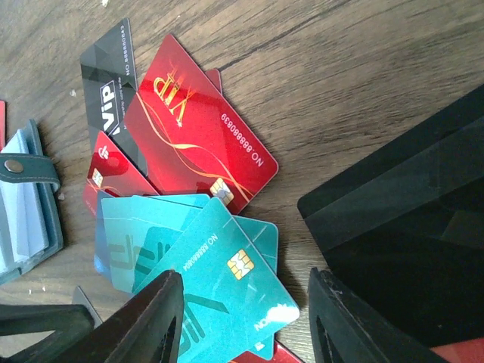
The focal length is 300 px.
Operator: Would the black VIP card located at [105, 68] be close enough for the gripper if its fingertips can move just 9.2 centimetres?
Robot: no
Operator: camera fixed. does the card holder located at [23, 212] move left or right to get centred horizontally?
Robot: right
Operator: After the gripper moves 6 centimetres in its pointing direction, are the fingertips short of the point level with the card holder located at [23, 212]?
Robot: yes
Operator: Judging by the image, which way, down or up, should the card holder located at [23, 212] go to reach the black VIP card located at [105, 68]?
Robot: up
